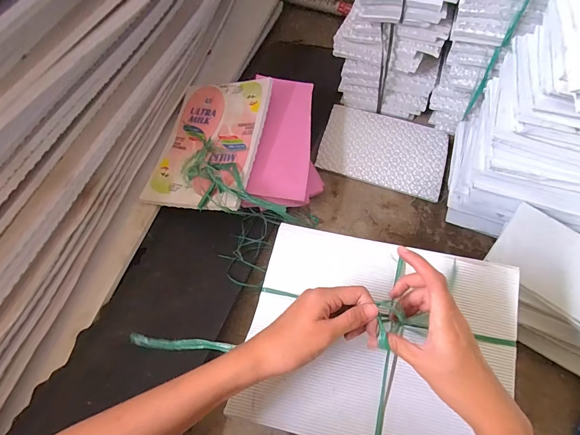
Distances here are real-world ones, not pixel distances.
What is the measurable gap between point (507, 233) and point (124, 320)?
0.622 meters

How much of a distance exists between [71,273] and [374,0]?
66.9 cm

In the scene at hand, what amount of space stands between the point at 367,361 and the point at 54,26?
2.173ft

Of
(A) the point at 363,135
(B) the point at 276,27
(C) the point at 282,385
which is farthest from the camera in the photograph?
(B) the point at 276,27

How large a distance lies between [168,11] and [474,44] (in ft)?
1.926

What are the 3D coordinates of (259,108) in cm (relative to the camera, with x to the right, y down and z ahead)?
(-5.4, -20.2, 64.2)

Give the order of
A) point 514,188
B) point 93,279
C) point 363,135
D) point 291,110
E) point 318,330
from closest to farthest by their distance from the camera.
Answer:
point 318,330 → point 514,188 → point 93,279 → point 291,110 → point 363,135

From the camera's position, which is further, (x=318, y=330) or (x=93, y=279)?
(x=93, y=279)

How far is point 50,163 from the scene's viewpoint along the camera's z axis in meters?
0.581

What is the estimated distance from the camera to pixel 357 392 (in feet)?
1.097

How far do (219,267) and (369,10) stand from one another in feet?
1.713

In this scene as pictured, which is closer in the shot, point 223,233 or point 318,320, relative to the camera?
point 318,320

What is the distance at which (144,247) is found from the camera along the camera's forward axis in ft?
2.018

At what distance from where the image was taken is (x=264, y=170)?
2.044 feet

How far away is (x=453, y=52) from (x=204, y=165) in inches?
19.67

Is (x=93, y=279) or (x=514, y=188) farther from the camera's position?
(x=93, y=279)

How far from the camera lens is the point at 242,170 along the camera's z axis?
23.49 inches

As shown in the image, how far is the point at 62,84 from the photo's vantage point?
1.876ft

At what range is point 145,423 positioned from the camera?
25.9cm

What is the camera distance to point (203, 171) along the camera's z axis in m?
0.614

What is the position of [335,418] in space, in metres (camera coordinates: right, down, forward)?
(0.046, 0.198, 0.332)

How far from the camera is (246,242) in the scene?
63.2cm

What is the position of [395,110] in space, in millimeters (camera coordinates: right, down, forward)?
(243, -243, 760)
